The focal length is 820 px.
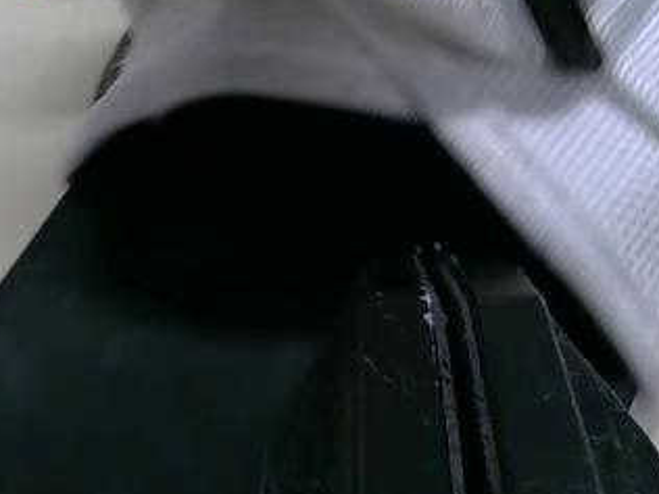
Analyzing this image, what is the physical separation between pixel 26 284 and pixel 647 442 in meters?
0.084

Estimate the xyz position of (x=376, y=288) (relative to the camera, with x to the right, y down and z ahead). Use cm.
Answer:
(0.5, 0.4, 8.5)

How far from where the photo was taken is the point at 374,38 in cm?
8.5

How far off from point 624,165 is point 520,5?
0.071ft

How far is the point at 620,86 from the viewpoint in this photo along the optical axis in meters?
0.093

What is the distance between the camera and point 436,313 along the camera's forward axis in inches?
3.22

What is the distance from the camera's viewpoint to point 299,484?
0.201 ft

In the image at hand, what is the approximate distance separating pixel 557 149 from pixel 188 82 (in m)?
0.042

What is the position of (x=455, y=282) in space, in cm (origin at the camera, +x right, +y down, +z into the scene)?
(1.3, 0.4, 8.6)

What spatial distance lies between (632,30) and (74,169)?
76mm

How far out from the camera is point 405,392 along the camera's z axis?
6.7cm

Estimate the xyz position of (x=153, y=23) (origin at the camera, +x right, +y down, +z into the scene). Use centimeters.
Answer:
(-2.1, -2.7, 9.8)

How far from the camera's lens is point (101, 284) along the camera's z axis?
109mm

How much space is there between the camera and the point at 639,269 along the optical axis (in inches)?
3.58

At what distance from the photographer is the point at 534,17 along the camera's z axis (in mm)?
86

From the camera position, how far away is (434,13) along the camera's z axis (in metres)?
0.085

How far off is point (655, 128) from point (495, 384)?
0.045 meters
